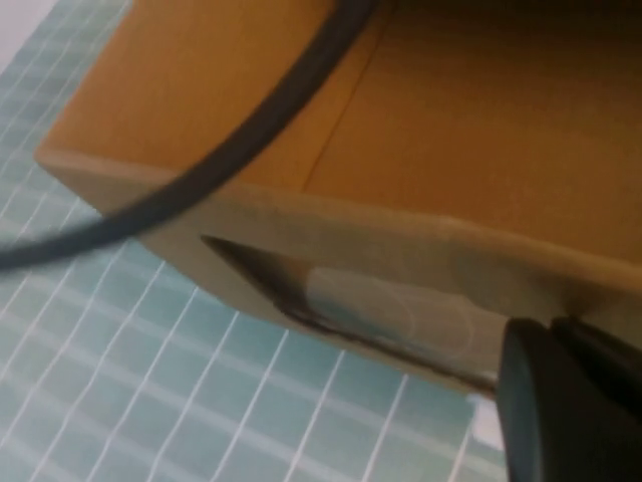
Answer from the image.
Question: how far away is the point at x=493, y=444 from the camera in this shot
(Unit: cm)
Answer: 35.1 cm or so.

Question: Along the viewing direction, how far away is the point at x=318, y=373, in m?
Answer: 0.414 m.

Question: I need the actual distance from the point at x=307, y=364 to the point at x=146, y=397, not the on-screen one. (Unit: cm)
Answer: Straight line: 12.9 cm.

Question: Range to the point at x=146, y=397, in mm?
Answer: Estimated at 456 mm.

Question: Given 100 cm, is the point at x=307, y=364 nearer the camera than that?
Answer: Yes.

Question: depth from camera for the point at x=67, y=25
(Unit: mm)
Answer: 812 mm.

